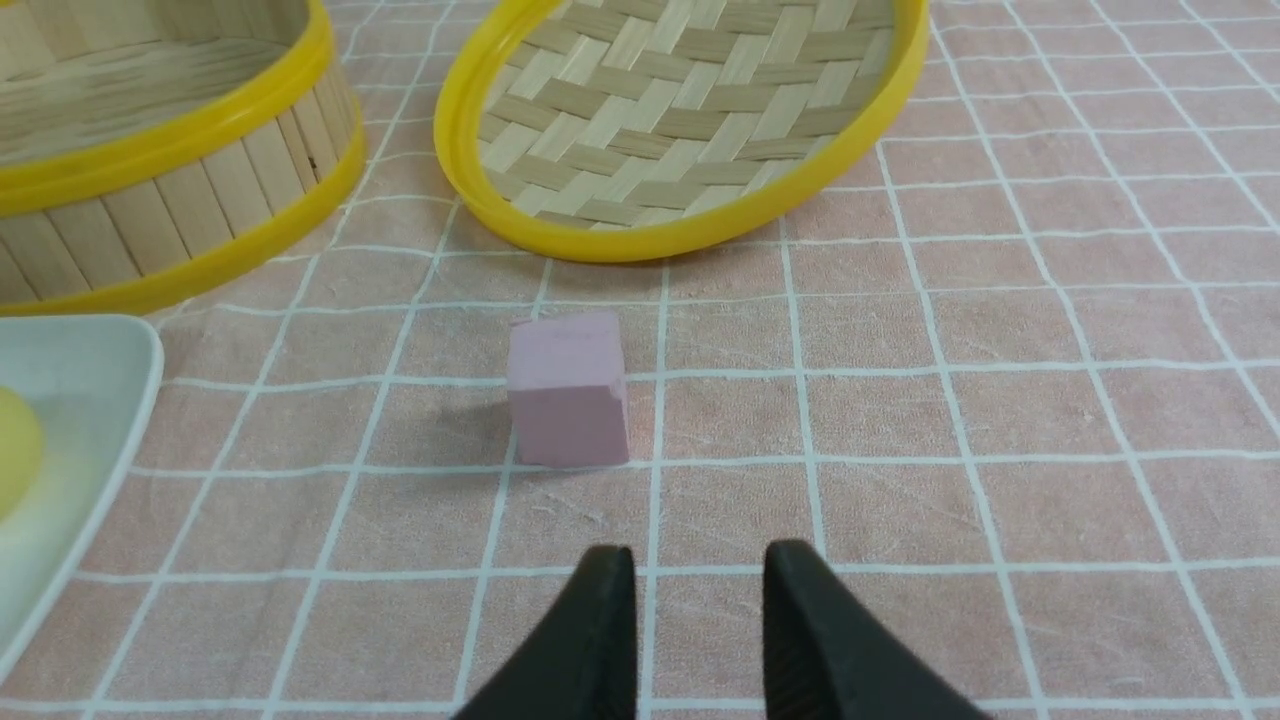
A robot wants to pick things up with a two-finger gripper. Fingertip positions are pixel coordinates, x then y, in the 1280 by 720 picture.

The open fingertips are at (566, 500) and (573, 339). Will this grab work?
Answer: Yes

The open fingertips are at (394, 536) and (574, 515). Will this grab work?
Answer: No

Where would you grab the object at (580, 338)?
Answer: [[490, 418], [661, 405]]

